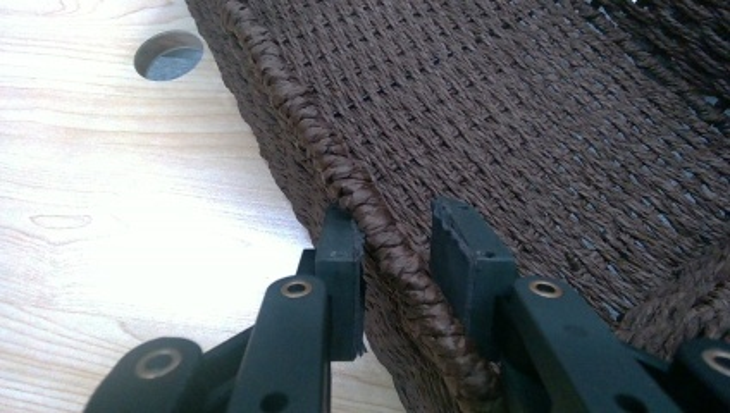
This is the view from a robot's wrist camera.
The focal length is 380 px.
What's the range from the camera to pixel [112, 67]? Measure in centimetres. Number only.
Answer: 26.5
Give me the range from the camera to pixel [393, 18]. Measure in centimetres. Number only.
Answer: 27.6
Taking pixel [40, 358] as the closer one, how much farther is pixel [682, 66]? Measure in centimetres. Number only.
Answer: 5.4
Check whether the distance from the camera to pixel [59, 265] is below 8 centimeters.
Answer: nope
